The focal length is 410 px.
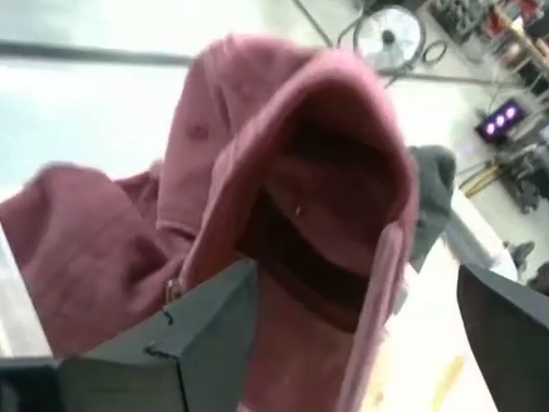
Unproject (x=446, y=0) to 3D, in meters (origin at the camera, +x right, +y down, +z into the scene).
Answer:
(1.918, -2.296, 4.320)

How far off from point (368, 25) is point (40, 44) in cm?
221.0

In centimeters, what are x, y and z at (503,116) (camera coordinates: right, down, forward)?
(216.4, -85.4, 360.6)

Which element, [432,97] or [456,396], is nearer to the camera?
[456,396]

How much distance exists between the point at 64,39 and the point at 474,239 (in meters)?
1.76

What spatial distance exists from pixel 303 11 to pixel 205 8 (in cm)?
105.0

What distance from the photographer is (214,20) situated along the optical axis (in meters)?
2.46

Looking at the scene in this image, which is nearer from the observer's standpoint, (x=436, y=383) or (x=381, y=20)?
(x=436, y=383)

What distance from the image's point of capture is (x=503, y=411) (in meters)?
0.08

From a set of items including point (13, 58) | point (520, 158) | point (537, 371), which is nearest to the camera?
point (537, 371)

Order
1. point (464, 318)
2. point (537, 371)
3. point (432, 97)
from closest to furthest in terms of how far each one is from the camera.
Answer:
point (537, 371)
point (464, 318)
point (432, 97)

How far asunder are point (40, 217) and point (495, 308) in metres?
0.28

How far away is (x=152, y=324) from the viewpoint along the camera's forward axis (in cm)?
7.2

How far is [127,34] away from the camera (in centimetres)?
197.7

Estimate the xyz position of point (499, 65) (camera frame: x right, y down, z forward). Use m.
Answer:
(2.489, -1.557, 4.220)

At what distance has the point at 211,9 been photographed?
8.255 feet

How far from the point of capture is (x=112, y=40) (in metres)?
1.90

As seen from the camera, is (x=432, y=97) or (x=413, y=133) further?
(x=432, y=97)

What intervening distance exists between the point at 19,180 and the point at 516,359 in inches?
14.39

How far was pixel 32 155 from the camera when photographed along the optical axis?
36.2 centimetres

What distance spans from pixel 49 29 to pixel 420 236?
186.7cm

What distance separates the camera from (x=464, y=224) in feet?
2.36

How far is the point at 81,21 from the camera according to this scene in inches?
73.50
